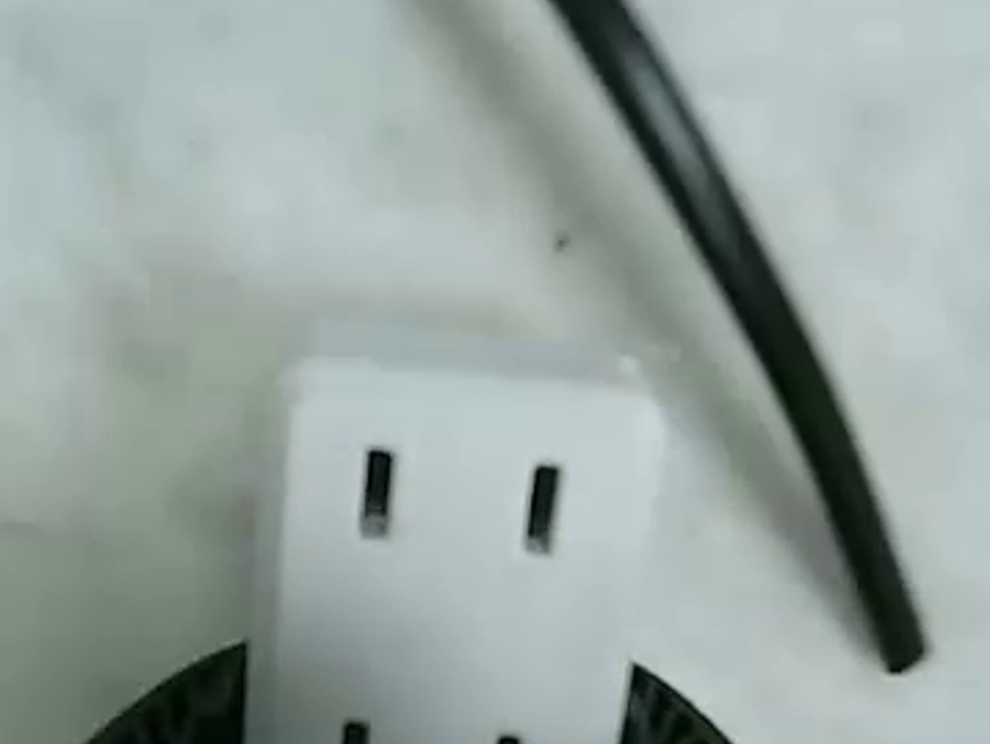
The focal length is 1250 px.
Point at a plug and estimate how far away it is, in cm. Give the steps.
Location: (454, 524)
Edges: (256, 625), (628, 682)
Apparent size = √((628 - 256)² + (682 - 625)²) = 376 px
True size ≈ 3.3 cm
Depth = focal length × true size / apparent size = 1250 × 3.3 / 376 = 11.0 cm
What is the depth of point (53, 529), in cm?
15.7
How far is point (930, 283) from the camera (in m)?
0.135
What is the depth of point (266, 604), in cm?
11.2
